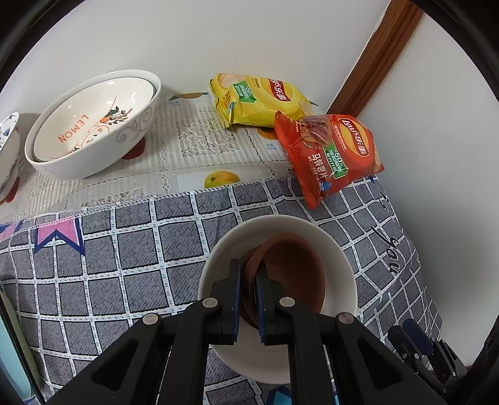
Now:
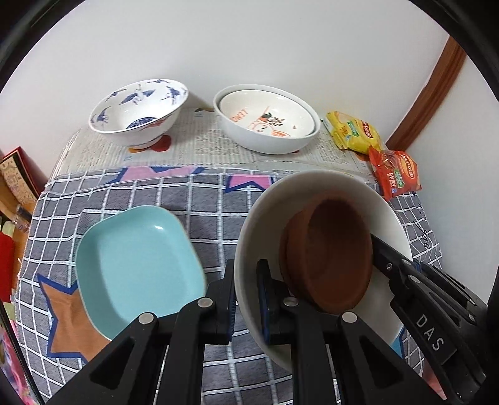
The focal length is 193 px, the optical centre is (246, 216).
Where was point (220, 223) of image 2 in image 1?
[36, 293]
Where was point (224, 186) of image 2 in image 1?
[33, 244]
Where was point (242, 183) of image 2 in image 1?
[47, 235]
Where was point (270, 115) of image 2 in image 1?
[116, 110]
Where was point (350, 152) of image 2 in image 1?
[246, 129]
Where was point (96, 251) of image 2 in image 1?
out of view
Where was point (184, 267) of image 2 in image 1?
out of view
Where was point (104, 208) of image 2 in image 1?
out of view
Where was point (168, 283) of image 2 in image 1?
out of view
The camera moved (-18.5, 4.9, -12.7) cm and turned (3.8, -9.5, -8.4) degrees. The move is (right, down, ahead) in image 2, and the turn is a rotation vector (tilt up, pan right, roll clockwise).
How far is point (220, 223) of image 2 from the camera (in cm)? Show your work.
In image 1: (36, 293)
Lens distortion: too large to triangulate
Estimated depth ≈ 25.3 cm
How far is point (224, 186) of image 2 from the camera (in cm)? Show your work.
In image 1: (33, 244)
Lens distortion: too large to triangulate
Estimated depth ≈ 26.9 cm
